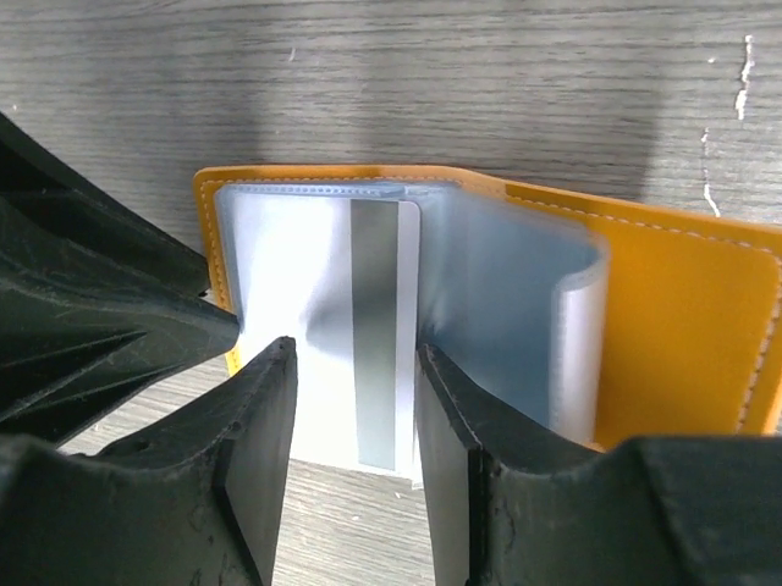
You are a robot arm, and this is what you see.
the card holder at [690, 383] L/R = right
